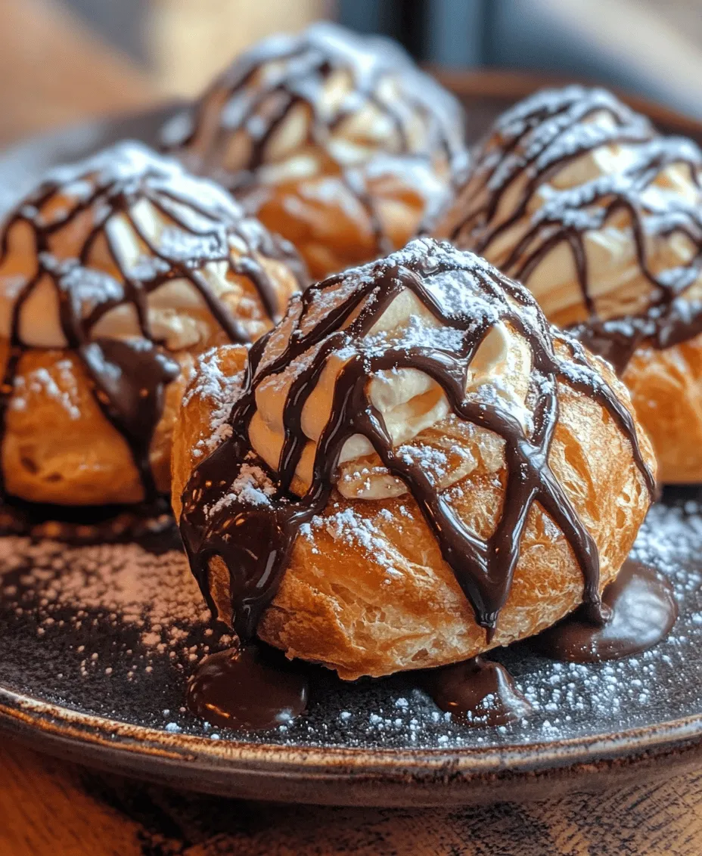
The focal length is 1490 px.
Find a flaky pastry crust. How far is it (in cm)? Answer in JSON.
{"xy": [402, 552], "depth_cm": 22.9}
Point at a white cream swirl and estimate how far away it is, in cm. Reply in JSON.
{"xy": [385, 386], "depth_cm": 22.7}
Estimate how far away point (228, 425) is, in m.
0.245
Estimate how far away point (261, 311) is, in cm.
29.9
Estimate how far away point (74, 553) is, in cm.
28.0
